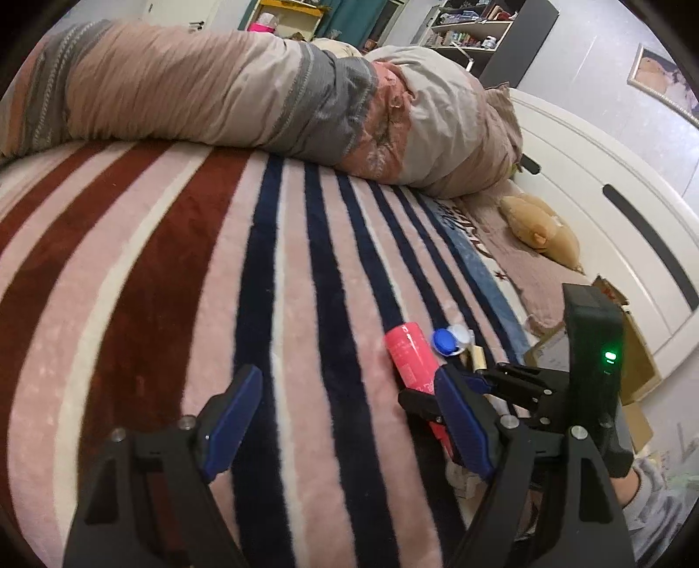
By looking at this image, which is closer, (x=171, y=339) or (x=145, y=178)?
(x=171, y=339)

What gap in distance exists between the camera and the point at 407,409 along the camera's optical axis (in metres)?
0.19

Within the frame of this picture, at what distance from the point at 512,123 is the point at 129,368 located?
2.949ft

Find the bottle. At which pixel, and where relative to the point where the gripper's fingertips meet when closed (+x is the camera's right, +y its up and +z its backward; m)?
[409, 354], offset (0.050, -0.014, -0.081)

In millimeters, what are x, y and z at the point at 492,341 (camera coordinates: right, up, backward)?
(201, -65, -332)

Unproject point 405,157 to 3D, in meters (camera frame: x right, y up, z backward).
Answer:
(0.116, 0.279, -0.484)

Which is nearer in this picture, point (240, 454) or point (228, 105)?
point (240, 454)

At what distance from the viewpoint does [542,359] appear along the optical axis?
30.1 centimetres

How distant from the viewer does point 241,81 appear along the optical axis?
0.29 meters

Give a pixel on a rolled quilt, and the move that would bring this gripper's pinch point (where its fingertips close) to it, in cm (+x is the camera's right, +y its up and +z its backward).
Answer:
[262, 88], offset (-13.5, 36.2, -18.2)

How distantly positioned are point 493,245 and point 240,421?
2.053 ft

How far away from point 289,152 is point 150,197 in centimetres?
28.4

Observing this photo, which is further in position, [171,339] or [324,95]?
[324,95]

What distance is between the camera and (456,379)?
0.10m

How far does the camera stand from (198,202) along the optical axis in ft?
0.90

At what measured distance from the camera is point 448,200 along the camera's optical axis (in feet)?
2.28

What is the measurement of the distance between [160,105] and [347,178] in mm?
390

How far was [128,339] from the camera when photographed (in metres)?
0.14

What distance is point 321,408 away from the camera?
181 mm
